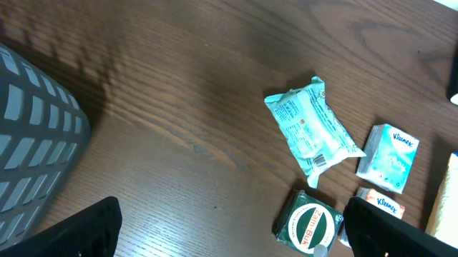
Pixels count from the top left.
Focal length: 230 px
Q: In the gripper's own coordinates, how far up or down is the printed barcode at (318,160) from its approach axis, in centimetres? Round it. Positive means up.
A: -8
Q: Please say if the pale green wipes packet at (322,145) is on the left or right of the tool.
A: right
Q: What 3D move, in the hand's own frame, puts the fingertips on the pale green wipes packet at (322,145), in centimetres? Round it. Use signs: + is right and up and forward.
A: (11, -6, 17)
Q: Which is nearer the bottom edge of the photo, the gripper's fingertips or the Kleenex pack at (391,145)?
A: The gripper's fingertips
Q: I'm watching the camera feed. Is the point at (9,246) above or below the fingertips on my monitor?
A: Below
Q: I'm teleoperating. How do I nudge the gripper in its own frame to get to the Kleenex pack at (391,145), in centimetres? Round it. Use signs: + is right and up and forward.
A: (20, -7, 18)
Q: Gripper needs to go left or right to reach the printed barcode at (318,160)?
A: right
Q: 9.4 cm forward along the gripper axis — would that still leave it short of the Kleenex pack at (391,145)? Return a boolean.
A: True
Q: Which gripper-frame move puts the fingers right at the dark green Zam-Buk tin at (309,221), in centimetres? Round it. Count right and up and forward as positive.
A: (9, -14, 12)
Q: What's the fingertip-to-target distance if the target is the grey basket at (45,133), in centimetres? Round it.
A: 17
